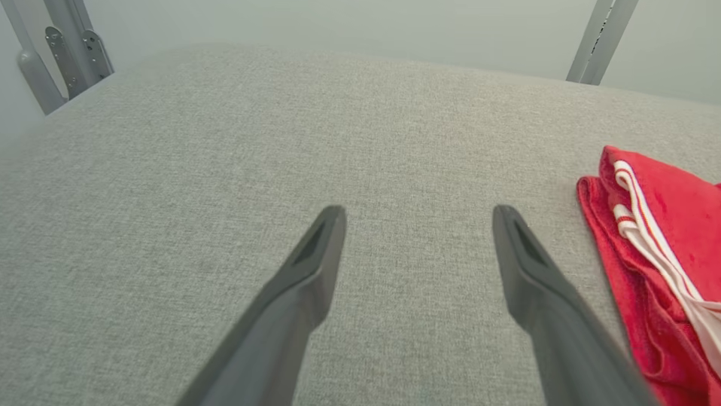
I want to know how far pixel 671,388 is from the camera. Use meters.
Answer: 0.146
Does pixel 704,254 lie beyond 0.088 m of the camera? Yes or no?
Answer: Yes
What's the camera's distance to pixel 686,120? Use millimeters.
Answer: 343
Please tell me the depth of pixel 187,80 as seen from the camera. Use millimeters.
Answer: 358
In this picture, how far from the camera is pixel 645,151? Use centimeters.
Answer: 28.0
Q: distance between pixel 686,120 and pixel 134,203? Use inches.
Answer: 19.6
